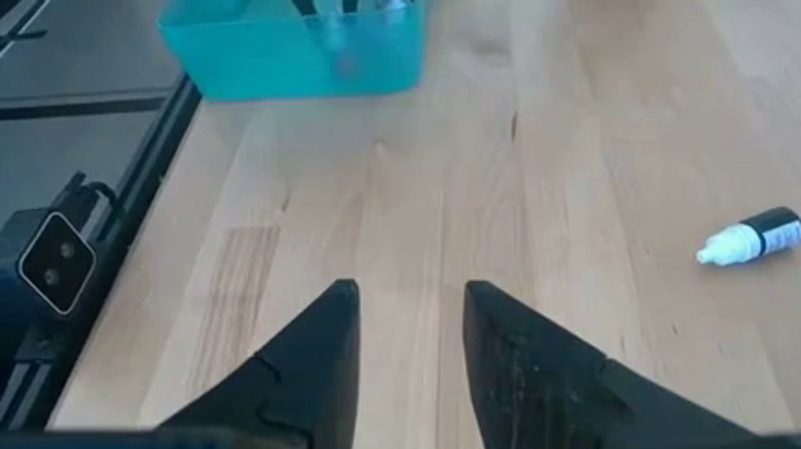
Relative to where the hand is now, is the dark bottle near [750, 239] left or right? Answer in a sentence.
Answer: Measured against the claw, the dark bottle near [750, 239] lies right.
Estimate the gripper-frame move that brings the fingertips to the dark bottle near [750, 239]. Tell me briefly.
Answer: Go 17.3 cm right, 5.4 cm down and 16.0 cm forward.
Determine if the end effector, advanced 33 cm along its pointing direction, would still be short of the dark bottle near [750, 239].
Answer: no
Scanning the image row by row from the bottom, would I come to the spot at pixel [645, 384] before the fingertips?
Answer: Yes.
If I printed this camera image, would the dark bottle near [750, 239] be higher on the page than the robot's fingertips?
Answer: Yes.
